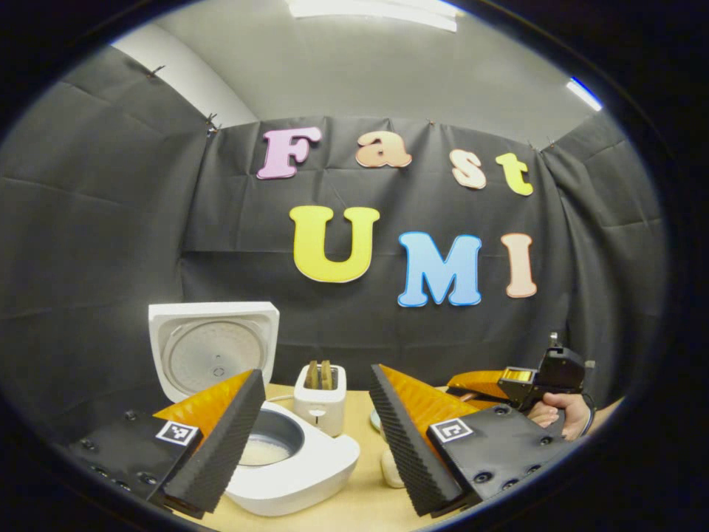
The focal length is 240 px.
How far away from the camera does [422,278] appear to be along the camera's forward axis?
36.15 inches

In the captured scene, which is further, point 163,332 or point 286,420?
point 286,420

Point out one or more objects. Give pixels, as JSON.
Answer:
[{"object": "open white rice cooker", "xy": [289, 462]}]

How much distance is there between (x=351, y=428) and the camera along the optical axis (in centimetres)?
54.7

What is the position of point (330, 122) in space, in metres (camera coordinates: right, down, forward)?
(-0.087, -0.860, 1.026)

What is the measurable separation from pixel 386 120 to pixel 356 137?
0.24m

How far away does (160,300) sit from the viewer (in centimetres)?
70.8

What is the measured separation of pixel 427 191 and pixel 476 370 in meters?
0.92

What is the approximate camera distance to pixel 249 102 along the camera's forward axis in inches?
79.31

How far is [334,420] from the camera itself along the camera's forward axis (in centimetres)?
49.5

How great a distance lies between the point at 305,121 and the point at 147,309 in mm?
1279

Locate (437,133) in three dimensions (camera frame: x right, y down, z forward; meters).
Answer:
(0.476, -0.781, 1.009)

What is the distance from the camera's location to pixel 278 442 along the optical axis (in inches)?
15.04

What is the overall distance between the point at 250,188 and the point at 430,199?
0.81 meters

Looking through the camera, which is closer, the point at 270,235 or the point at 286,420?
the point at 286,420

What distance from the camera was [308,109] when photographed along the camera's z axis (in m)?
2.28

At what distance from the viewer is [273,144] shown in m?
0.99

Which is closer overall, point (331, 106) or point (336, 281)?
point (336, 281)
